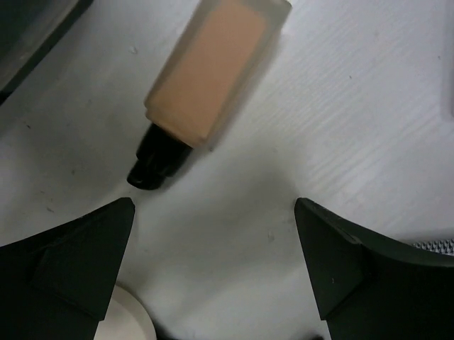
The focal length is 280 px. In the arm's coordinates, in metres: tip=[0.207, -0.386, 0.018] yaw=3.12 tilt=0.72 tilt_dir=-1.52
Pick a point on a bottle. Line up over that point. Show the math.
Bottle: pixel (225, 38)
Going straight down, the gripper lands at: (219, 200)
Gap right in the image ≈ 0.006 m
Gap up in the image ≈ 0.076 m
Image right, in the arm's axes = (cos(yaw), sin(yaw)) = (cos(3.12), sin(3.12)) = (-1.000, 0.022)
Image up, in the arm's axes = (-sin(yaw), cos(yaw)) = (-0.022, -1.000)
Move = gap right × image right + gap up × image up = 0.006 × (-1.000, 0.022) + 0.076 × (-0.022, -1.000) = (-0.008, -0.076) m
Target = tip + move = (0.207, -0.386) + (-0.008, -0.076) = (0.199, -0.462) m
Distance to move = √((-0.008)² + (-0.076)²) = 0.076 m
Lined up before the move (within 0.02 m)? 0.076 ≥ 0.02, so no
